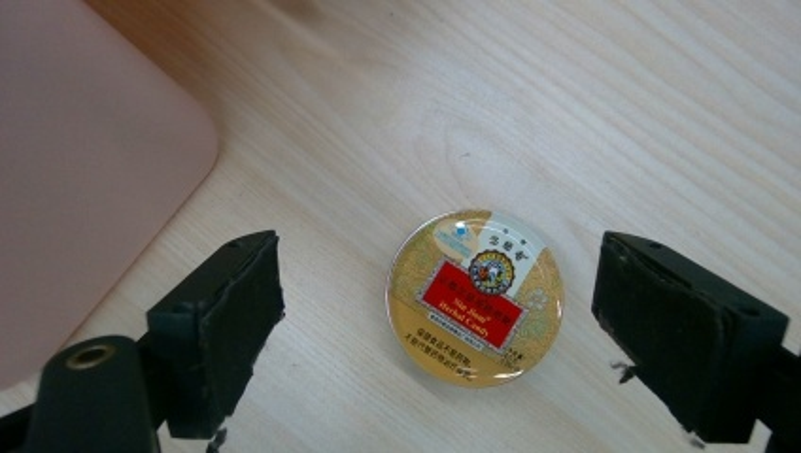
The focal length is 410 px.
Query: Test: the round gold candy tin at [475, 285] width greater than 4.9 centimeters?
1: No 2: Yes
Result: 2
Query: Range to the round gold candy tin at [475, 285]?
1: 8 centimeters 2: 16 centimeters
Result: 2
